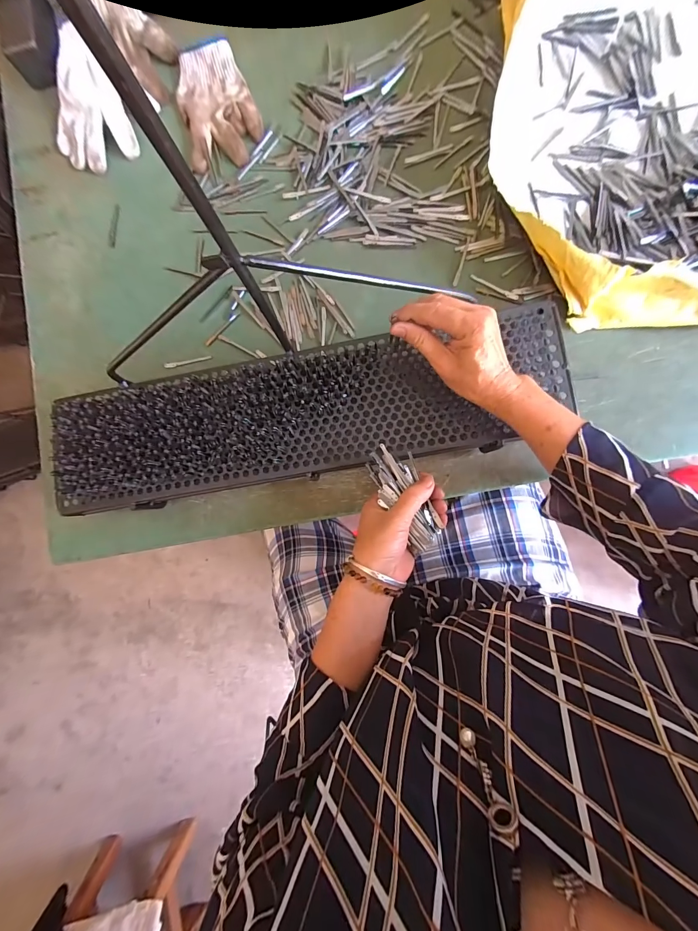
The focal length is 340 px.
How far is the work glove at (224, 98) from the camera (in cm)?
49.1
